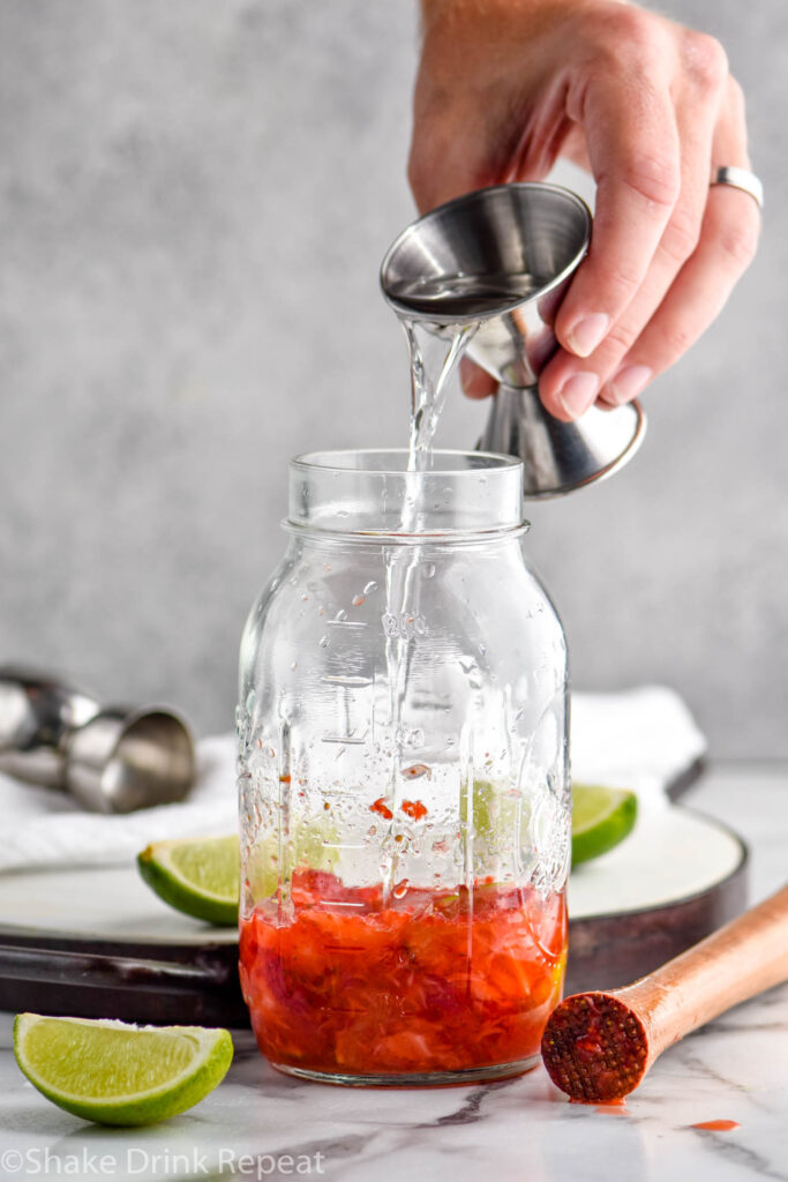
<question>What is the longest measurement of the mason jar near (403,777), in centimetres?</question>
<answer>16.7cm.</answer>
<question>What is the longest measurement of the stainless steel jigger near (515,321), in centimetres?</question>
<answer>9.1cm.</answer>
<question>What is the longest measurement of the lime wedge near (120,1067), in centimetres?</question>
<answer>5.3cm.</answer>
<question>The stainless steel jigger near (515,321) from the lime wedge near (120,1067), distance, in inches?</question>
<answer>9.0in.</answer>
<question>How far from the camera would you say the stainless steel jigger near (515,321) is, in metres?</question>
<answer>0.637m.</answer>
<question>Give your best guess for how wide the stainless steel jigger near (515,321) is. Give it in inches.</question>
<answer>2.0in.</answer>
